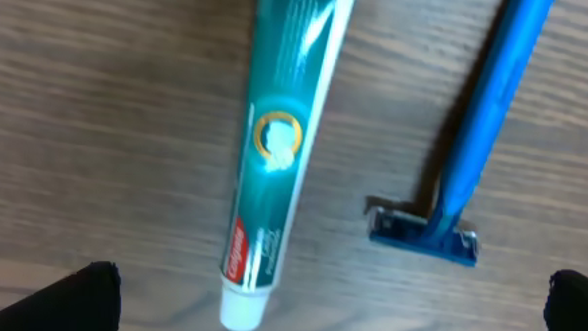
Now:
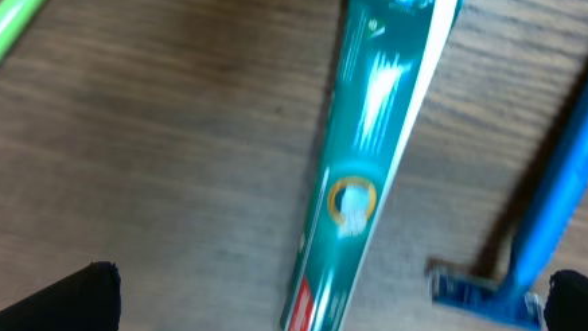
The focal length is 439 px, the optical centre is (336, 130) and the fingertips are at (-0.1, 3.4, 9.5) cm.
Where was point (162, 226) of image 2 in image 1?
[105, 173]
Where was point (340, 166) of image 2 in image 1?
[264, 101]
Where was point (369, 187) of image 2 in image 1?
[293, 122]
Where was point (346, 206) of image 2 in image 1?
[272, 141]
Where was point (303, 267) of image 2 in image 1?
[237, 205]
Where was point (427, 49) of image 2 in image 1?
out of view
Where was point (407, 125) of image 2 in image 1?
[328, 61]
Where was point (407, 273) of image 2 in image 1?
[347, 215]
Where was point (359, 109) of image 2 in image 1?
[278, 45]
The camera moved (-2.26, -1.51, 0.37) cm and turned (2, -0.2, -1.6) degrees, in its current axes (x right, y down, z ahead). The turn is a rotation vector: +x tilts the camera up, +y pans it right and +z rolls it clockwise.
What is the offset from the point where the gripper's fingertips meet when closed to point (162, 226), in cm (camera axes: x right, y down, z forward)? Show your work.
In image 1: (105, 173)
Lens distortion: small
Without the rotation = (105, 173) rotated by (-2, 0.2, 1.6) degrees = (105, 182)
Parallax in x = 105 − 162 = -57 px
Pixels from centre = 105 − 336 = -231 px
Depth = (focal length × move right − pixels from centre × move ahead) ÷ parallax = (439 × (-2.26) − (-231) × 0.37) ÷ (-57) = (-992.14 − (-85.47)) ÷ (-57) = -906.67 ÷ (-57) = 15.9 cm
Right of the camera = (x − centre x) × depth ÷ focal length = (162 − 336) × 15.9 ÷ 439 = -6.3 cm
Down from the camera = (y − centre y) × depth ÷ focal length = (226 − 130) × 15.9 ÷ 439 = 3.5 cm
From the fingertips = (right, down, depth) − fingertips = (-6.3, 3.5, 15.9) − (-0.1, 3.4, 9.5) = (-6.2, 0.1, 6.4) cm
Between the fingers? no
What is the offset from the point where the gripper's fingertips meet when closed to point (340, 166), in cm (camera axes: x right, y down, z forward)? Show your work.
In image 1: (264, 101)
Lens distortion: small
Without the rotation = (264, 101) rotated by (-2, 0.2, 1.6) degrees = (266, 114)
Parallax in x = 266 − 340 = -74 px
Pixels from centre = 266 − 336 = -70 px
Depth = (focal length × move right − pixels from centre × move ahead) ÷ parallax = (439 × (-2.26) − (-70) × 0.37) ÷ (-74) = (-992.14 − (-25.9)) ÷ (-74) = -966.24 ÷ (-74) = 13.1 cm
Right of the camera = (x − centre x) × depth ÷ focal length = (340 − 336) × 13.1 ÷ 439 = 0.1 cm
Down from the camera = (y − centre y) × depth ÷ focal length = (166 − 130) × 13.1 ÷ 439 = 1.1 cm
From the fingertips = (right, down, depth) − fingertips = (0.1, 1.1, 13.1) − (-0.1, 3.4, 9.5) = (0.2, -2.3, 3.6) cm
Between the fingers? no
